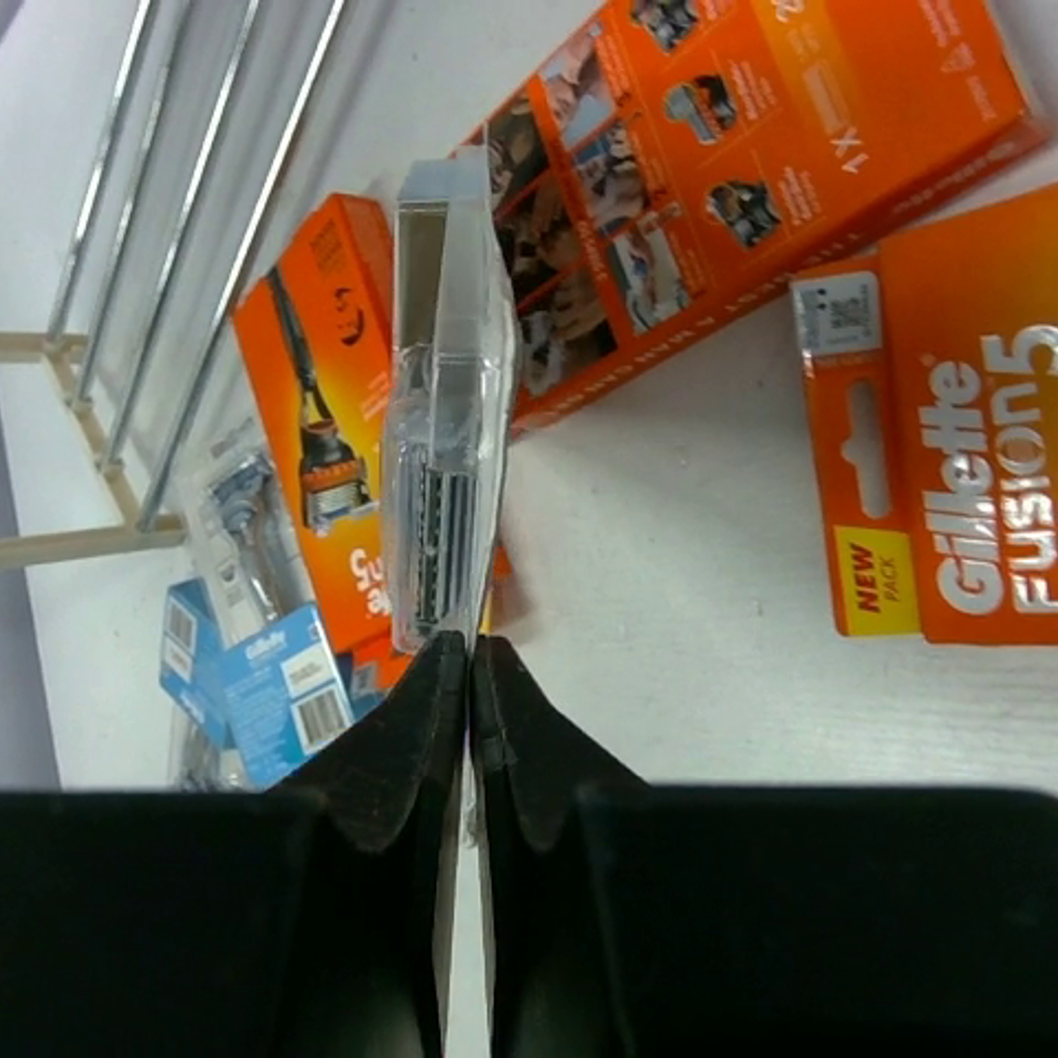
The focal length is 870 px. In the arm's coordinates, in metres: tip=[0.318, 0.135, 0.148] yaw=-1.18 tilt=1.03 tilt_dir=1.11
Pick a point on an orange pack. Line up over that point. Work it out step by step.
Orange pack: at (1028, 369)
Where the gripper would land: (834, 538)
Offset right in the image ≈ 0.051 m
Offset up in the image ≈ 0.047 m
Image right, in the arm's axes = (cos(yaw), sin(yaw)) = (cos(-1.18), sin(-1.18)) = (0.381, -0.925)
Image up, in the arm's axes = (-sin(yaw), cos(yaw)) = (0.925, 0.381)
Move = offset right · image right + offset up · image up = 0.051 · (0.381, -0.925) + 0.047 · (0.925, 0.381) = (0.063, -0.029) m
Goal = tip + move = (0.318, 0.135) + (0.063, -0.029) = (0.381, 0.106) m
Length of the move = √(0.063² + (-0.029)²) = 0.069 m
Lined up already (within 0.02 m)? 0.069 ≥ 0.02, so no
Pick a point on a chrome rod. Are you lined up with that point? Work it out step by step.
Chrome rod: at (239, 276)
Where the gripper would land: (834, 538)
Offset right in the image ≈ -0.312 m
Offset up in the image ≈ 0.096 m
Image right, in the arm's axes = (cos(yaw), sin(yaw)) = (cos(-1.18), sin(-1.18)) = (0.381, -0.925)
Image up, in the arm's axes = (-sin(yaw), cos(yaw)) = (0.925, 0.381)
Move = offset right · image right + offset up · image up = -0.312 · (0.381, -0.925) + 0.096 · (0.925, 0.381) = (-0.030, 0.325) m
Goal = tip + move = (0.318, 0.135) + (-0.030, 0.325) = (0.288, 0.460) m
Length of the move = √((-0.030)² + 0.325²) = 0.326 m
Lined up (within 0.02 m)? 0.326 ≥ 0.02, so no
